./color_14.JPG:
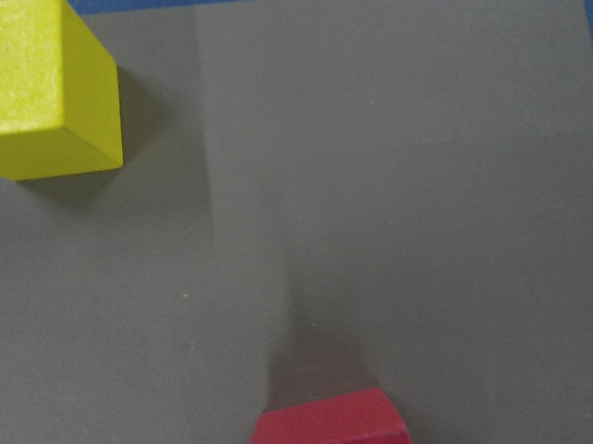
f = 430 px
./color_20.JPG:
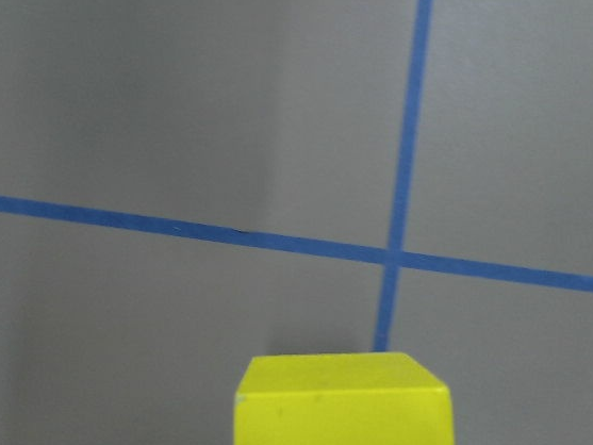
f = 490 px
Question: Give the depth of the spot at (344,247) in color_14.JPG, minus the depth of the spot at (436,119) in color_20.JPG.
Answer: -12.7 centimeters

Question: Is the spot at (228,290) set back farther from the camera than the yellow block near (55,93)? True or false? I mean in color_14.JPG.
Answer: true

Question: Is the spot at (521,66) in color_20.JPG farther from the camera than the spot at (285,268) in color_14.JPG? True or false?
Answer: true

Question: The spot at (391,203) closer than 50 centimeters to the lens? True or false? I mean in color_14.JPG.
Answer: true

